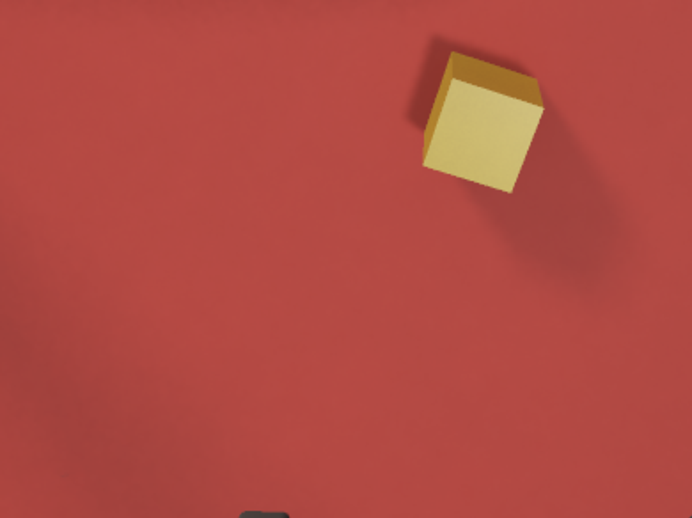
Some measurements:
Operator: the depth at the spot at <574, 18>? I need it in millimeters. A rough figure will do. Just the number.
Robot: 308
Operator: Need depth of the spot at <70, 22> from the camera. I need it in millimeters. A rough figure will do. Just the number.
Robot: 322
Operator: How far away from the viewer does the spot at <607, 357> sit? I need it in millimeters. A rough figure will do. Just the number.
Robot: 358
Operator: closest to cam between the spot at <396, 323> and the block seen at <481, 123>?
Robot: block seen at <481, 123>
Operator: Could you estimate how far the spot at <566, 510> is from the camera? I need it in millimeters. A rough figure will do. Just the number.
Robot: 389
